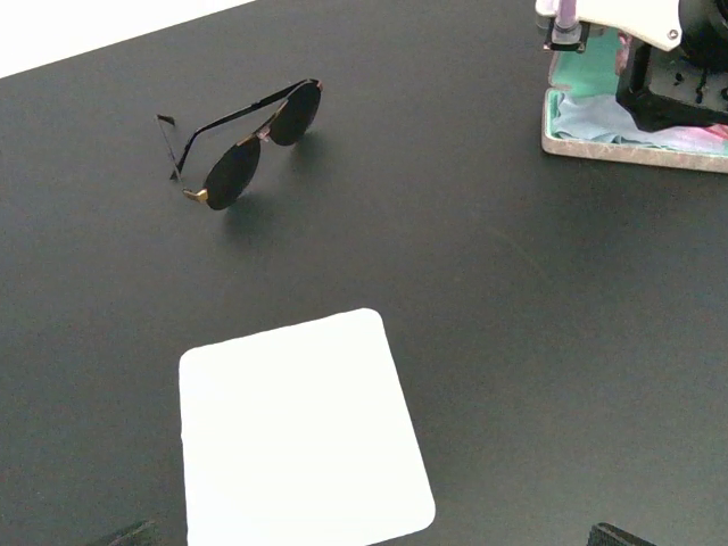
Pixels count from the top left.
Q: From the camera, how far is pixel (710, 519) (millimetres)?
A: It's 254 millimetres away.
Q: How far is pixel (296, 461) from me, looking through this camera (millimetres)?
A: It's roughly 285 millimetres from the lens.
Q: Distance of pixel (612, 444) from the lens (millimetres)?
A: Pixel (612, 444) sits about 278 millimetres away.
